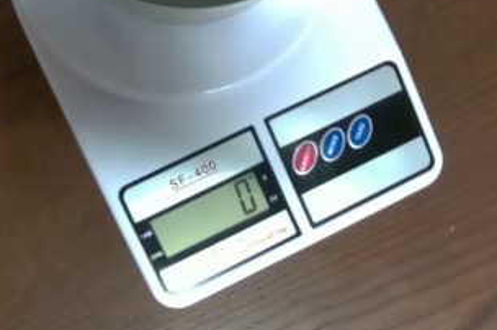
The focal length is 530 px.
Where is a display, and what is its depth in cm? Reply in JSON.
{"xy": [232, 205], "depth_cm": 24.1}
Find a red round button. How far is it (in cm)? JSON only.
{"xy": [304, 156], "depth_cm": 24.4}
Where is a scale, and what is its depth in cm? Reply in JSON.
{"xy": [247, 116], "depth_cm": 23.9}
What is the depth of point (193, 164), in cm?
23.7
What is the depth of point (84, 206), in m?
0.25
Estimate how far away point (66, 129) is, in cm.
25.5
